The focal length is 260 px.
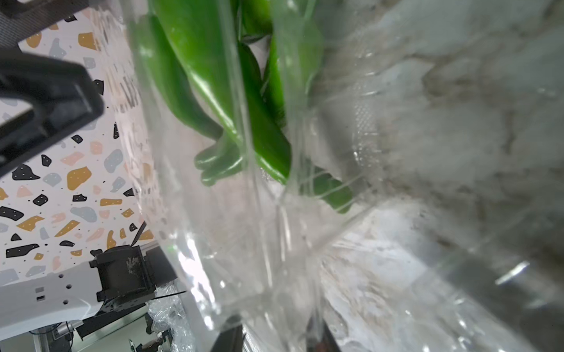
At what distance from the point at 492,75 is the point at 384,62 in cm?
3.1

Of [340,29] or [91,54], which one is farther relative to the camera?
[91,54]

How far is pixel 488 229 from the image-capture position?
77 millimetres

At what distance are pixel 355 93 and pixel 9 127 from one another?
10.7 cm

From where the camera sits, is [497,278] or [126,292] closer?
[497,278]

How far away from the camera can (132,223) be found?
729 millimetres

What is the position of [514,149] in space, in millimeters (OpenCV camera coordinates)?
(59, -6, 68)

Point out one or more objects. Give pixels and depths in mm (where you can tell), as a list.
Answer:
- table [513, 64]: 64 mm
- container [229, 246]

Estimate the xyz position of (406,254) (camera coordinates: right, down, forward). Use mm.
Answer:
(47, 28, 102)

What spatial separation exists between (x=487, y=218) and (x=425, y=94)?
0.125ft

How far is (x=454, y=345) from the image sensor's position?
3.75 inches

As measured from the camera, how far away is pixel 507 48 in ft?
0.210

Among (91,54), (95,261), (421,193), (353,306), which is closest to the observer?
(421,193)

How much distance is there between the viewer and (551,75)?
0.060 m

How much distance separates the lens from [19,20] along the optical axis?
0.126 m

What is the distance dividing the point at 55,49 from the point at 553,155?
0.676 meters

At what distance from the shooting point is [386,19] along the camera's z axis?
0.279ft

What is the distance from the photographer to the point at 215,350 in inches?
2.91
